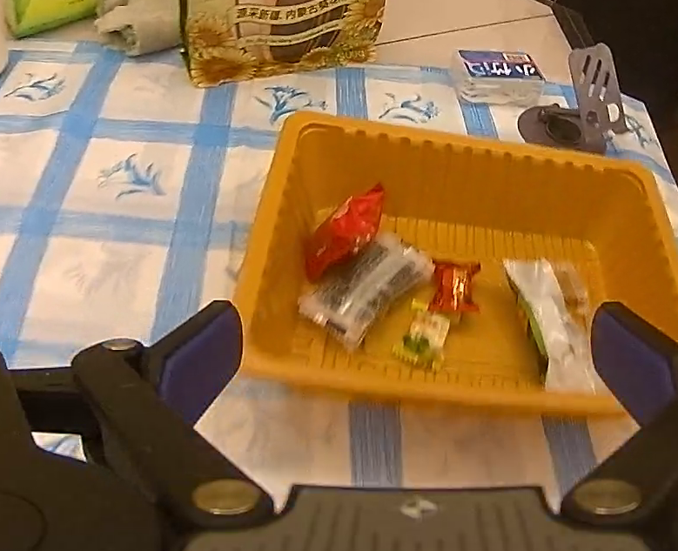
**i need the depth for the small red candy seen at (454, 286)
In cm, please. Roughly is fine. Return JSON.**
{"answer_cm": 42}

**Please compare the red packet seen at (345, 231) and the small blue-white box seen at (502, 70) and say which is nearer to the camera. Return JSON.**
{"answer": "red packet"}

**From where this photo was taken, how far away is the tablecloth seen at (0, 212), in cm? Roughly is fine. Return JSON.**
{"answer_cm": 44}

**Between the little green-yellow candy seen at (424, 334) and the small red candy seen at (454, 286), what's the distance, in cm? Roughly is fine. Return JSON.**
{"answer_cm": 4}

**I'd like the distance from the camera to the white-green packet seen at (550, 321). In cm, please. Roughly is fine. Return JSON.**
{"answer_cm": 40}

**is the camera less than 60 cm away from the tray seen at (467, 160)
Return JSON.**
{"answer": true}

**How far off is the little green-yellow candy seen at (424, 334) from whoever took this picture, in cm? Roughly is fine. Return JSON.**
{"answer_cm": 40}

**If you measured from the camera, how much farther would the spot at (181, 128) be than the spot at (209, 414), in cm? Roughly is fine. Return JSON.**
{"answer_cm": 16}

